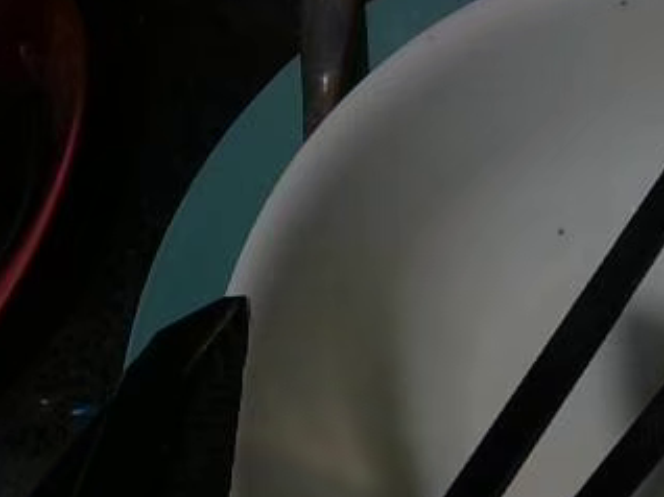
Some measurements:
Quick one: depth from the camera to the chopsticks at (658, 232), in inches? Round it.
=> 5 inches
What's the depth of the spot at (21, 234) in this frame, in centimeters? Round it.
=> 27 centimeters
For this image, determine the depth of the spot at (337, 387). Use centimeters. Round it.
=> 16 centimeters
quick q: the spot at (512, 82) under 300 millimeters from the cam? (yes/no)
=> Yes
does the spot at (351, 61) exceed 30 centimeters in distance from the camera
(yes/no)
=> No
